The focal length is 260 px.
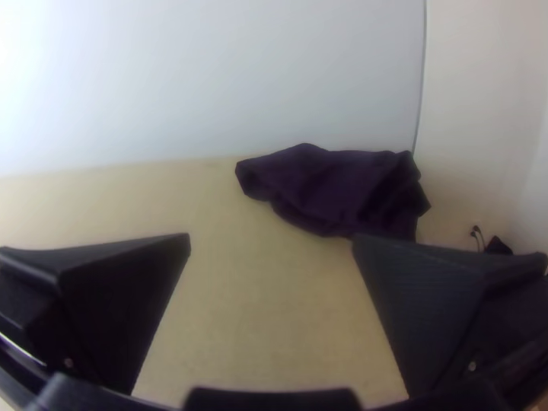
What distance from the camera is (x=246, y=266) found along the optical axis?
0.302 m

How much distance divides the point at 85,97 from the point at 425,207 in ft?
2.750

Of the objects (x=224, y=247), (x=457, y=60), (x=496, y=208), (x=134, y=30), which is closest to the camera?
(x=224, y=247)

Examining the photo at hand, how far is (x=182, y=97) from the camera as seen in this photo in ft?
1.933

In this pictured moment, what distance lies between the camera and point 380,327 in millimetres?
222

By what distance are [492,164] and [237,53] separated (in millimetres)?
1108

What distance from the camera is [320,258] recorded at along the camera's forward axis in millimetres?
309

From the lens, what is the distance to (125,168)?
0.531m

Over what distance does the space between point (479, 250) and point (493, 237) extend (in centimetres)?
12.0

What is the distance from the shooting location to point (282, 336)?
224 mm

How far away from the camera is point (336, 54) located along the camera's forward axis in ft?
1.882

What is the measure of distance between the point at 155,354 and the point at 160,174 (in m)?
0.383

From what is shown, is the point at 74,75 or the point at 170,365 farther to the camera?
the point at 74,75

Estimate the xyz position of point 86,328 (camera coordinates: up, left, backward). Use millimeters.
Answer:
(-32, 45, -47)

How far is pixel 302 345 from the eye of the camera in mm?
215

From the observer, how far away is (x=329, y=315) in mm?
241

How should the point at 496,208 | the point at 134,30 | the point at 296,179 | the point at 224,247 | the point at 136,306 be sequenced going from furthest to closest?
the point at 496,208
the point at 134,30
the point at 296,179
the point at 224,247
the point at 136,306

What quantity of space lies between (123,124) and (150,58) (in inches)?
7.67

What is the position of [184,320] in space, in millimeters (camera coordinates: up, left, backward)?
(-118, 88, -234)

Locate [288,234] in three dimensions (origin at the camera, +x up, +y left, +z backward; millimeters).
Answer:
(-38, -20, -348)

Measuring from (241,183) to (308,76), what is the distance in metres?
0.359

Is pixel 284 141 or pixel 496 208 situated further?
pixel 496 208

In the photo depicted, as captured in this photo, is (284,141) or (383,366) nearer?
(383,366)
